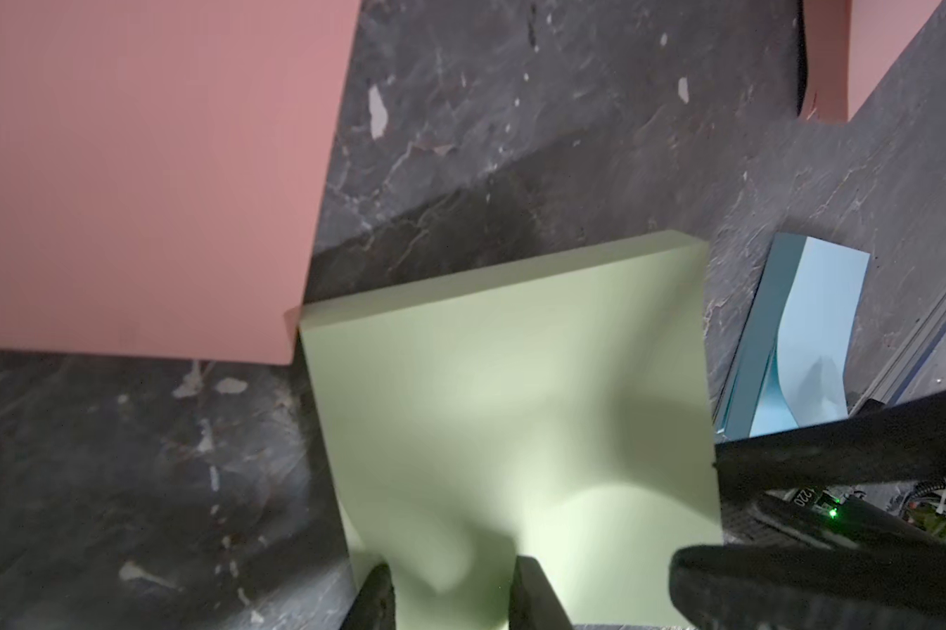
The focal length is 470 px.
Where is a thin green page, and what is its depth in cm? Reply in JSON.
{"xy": [514, 389], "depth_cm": 8.2}
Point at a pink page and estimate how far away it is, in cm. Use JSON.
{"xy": [64, 96], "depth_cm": 5.3}
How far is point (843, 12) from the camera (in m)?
0.13
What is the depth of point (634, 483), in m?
0.09
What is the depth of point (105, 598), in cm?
7.3
